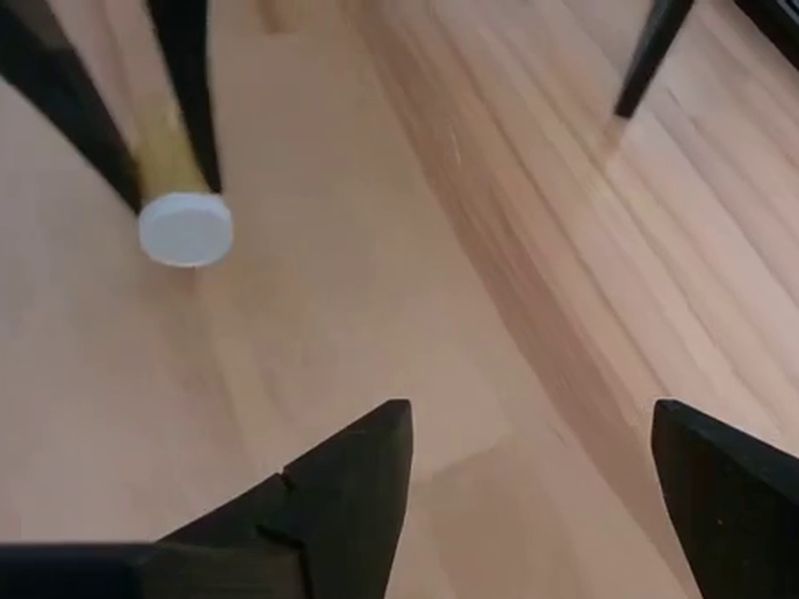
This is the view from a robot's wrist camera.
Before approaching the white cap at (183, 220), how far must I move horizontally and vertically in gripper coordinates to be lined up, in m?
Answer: Left 0.105 m, then up 0.022 m.
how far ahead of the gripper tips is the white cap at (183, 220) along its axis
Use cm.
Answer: Around 8.2 cm.
